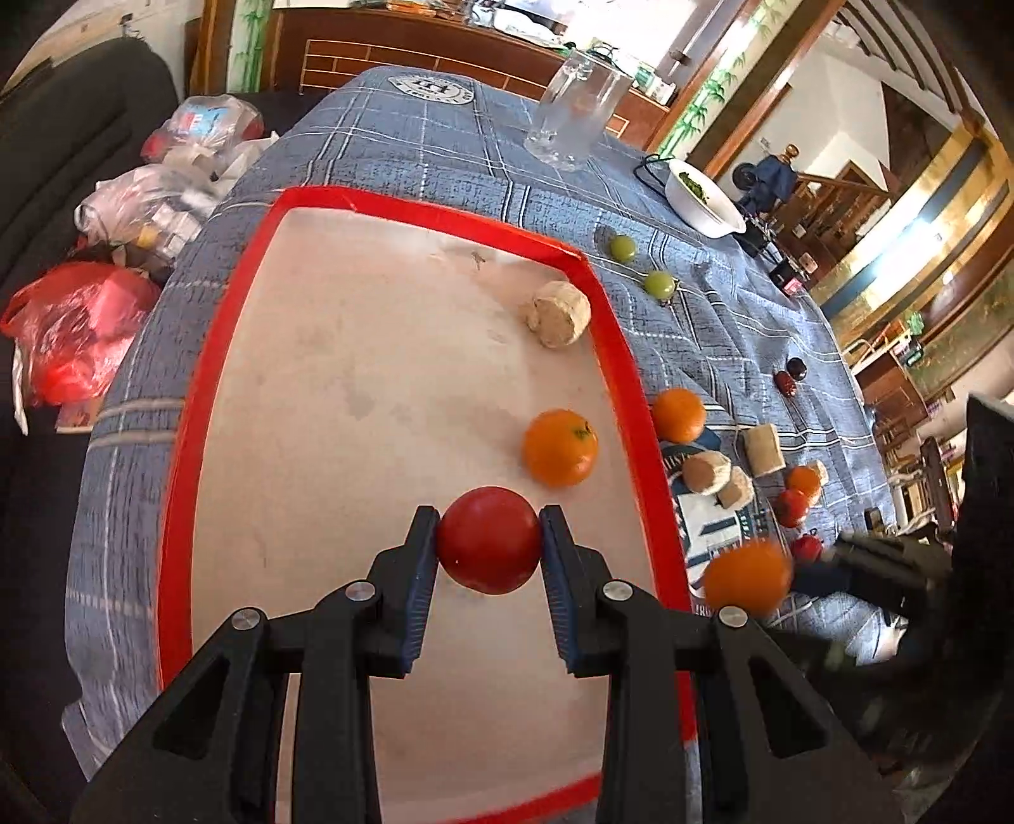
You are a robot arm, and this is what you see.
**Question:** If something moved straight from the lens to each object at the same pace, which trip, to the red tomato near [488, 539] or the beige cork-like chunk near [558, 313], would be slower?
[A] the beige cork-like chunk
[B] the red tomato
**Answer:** A

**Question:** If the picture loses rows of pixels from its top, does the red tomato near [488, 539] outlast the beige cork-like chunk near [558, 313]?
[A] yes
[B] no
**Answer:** A

